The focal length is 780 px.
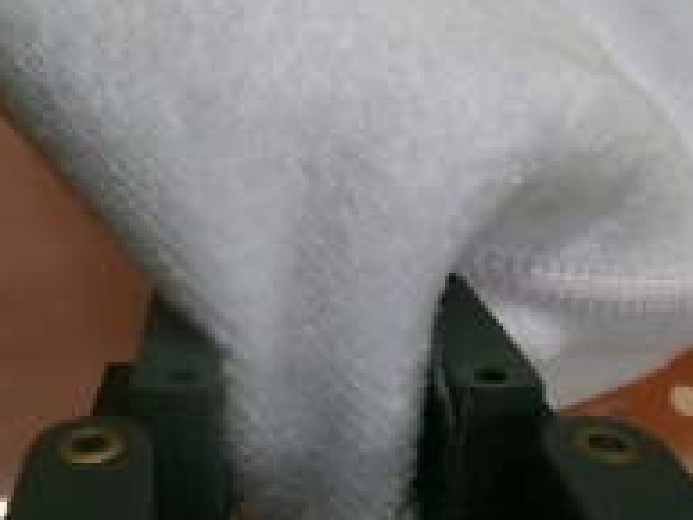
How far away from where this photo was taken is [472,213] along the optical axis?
0.088 metres

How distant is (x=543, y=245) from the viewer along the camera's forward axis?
107mm

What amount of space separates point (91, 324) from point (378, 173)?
0.148 meters

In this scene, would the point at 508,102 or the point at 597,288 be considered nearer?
the point at 508,102

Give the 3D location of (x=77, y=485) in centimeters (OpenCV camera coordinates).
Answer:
(-2.2, 1.9, 6.2)

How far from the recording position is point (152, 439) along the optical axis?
2.69 inches

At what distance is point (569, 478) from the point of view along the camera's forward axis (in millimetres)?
68

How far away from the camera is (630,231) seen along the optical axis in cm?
13.1

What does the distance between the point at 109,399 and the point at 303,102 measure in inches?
1.56

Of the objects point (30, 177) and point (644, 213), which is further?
point (30, 177)

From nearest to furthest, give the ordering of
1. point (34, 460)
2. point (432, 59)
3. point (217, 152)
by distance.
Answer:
point (34, 460)
point (217, 152)
point (432, 59)

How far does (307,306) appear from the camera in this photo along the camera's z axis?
0.085m

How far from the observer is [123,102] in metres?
0.086

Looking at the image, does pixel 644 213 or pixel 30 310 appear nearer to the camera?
pixel 644 213

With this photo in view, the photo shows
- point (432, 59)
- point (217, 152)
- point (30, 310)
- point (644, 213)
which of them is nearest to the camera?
point (217, 152)

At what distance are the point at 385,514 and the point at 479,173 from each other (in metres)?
0.038

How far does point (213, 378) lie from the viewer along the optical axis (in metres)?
0.077

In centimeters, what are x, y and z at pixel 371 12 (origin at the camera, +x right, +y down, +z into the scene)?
(0.3, -3.0, 9.5)

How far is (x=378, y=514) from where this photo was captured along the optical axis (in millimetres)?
84

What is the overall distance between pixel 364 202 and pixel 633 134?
0.129ft

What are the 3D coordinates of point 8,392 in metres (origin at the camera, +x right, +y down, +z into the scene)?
(-0.088, 0.035, 0.192)

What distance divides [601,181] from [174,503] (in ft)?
0.214
